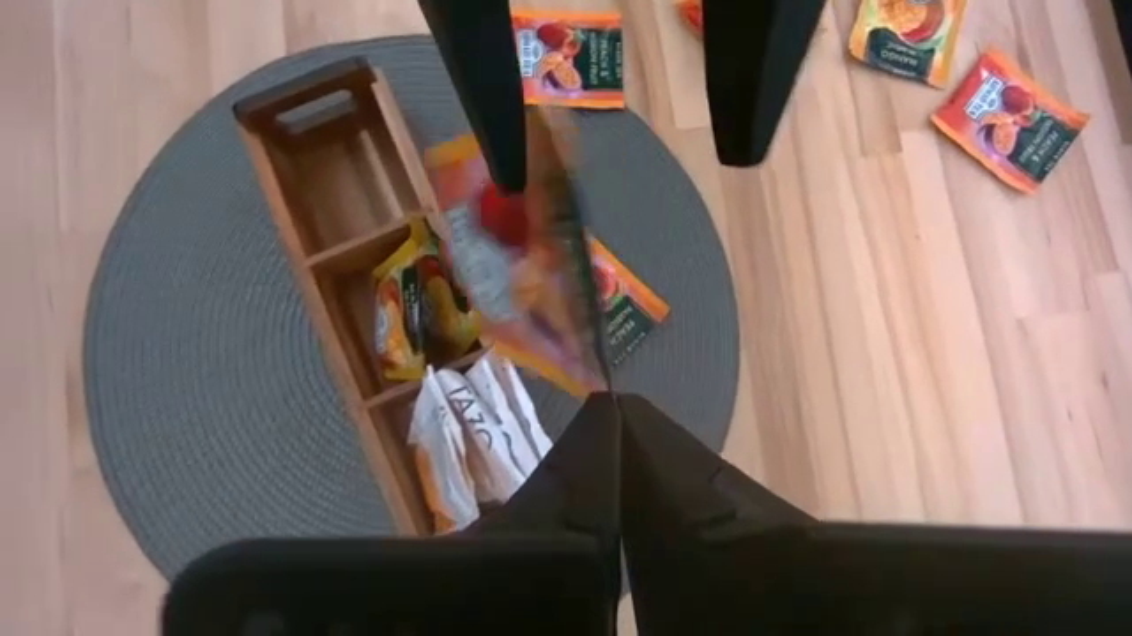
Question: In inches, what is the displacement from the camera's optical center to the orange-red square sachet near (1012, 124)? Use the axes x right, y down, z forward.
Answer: (10.9, -4.7, 13.7)

